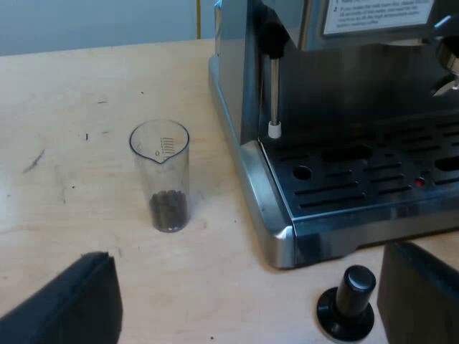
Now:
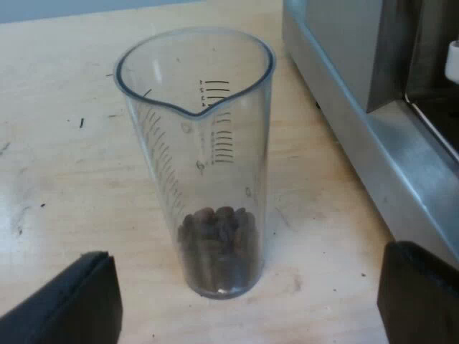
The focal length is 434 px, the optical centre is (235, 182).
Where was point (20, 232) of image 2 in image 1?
[64, 202]
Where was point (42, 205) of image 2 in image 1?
[73, 187]
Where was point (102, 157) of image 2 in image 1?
[102, 159]
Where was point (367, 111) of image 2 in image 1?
[240, 144]
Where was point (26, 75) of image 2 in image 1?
[44, 100]
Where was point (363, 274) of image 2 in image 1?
[235, 221]
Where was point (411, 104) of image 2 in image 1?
[259, 142]
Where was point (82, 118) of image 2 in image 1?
[87, 133]
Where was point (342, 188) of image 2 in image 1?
[232, 179]
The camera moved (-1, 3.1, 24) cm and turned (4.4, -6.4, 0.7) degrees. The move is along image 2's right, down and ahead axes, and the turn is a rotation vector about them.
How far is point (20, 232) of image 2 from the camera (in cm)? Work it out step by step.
Same point in image 1: (64, 202)
Lens distortion: small
Corrected for the turn = (64, 202) rotated by (-4.4, 6.4, -0.7) degrees = (117, 236)
Shift in x = 117 - 20 = 97 px
Pixels from centre = 117 - 235 = -118 px
Depth = (focal length * move right - pixels from centre * move ahead) / shift = (434 * (-1) - (-118) * 24) / 97 = (-434 - (-2832)) / 97 = 2398 / 97 = 24.7 cm
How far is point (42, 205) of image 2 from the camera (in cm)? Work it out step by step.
Same point in image 1: (73, 187)
Lens distortion: small
Corrected for the turn = (73, 187) rotated by (-4.4, 6.4, -0.7) degrees = (126, 221)
Shift in x = 126 - 42 = 84 px
Pixels from centre = 126 - 235 = -109 px
Depth = (focal length * move right - pixels from centre * move ahead) / shift = (434 * (-1) - (-109) * 24) / 84 = (-434 - (-2616)) / 84 = 2182 / 84 = 26.0 cm
